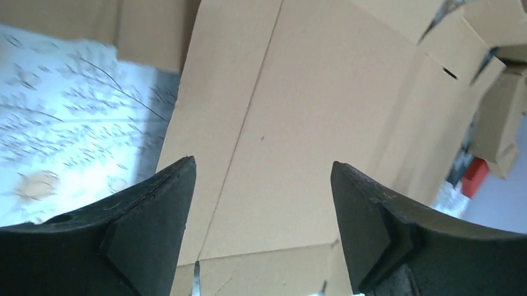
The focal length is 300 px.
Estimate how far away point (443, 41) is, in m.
0.381
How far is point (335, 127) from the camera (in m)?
0.306
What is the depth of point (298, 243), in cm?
33.2
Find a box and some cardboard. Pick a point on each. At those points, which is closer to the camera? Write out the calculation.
Box: pixel (316, 79), depth ~ 26.8 cm
Cardboard: pixel (508, 98), depth ~ 52.1 cm
Compare the depths: 26.8 < 52.1
Answer: box
